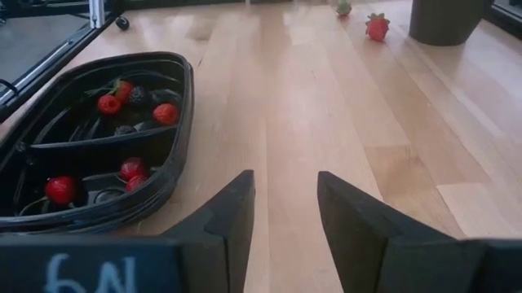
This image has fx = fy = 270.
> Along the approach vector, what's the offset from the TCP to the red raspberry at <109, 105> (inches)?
8.2 in
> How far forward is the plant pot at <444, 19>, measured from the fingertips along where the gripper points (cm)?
30.8 cm
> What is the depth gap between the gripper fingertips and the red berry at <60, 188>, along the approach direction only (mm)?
90 mm
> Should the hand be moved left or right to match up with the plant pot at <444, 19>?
right
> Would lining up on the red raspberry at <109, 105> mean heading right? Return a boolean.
false
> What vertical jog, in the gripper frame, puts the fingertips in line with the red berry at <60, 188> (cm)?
5.0 cm down
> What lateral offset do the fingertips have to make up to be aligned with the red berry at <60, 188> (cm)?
17.3 cm to the left
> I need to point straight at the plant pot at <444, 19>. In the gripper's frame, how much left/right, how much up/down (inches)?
9.6 in to the right, 3.7 in up
